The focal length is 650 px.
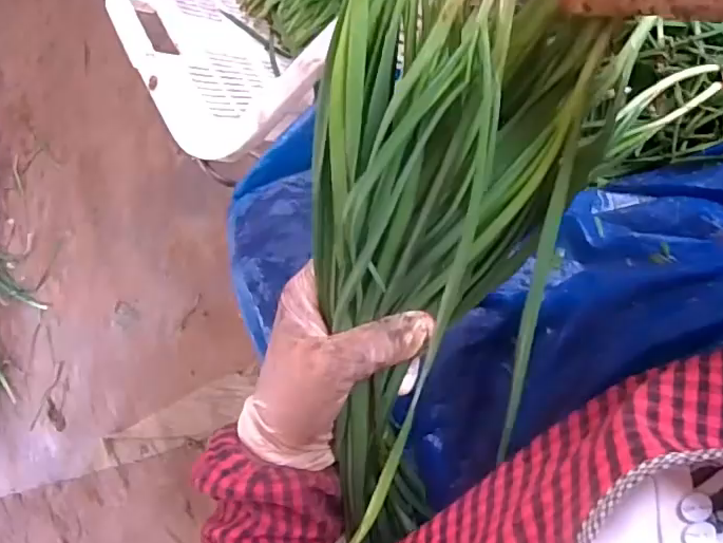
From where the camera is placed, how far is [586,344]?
0.39 m

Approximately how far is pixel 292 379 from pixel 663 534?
0.19 m

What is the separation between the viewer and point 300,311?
1.121ft

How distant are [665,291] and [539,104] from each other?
0.519 ft

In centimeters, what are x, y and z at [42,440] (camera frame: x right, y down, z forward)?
(-87.4, 43.0, 152.9)

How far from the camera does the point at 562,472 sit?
0.25m

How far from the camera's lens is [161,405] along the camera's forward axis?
1.21 meters

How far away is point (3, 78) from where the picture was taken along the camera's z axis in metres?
1.45

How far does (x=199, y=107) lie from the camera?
25.89 inches

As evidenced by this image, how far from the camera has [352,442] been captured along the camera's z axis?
35.1cm

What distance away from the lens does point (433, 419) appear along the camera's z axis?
0.43m

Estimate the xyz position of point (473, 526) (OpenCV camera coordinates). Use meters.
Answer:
(0.045, 0.116, 0.278)

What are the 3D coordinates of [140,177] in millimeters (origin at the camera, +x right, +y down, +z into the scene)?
(-435, -169, 1188)

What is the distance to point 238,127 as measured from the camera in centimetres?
65.0
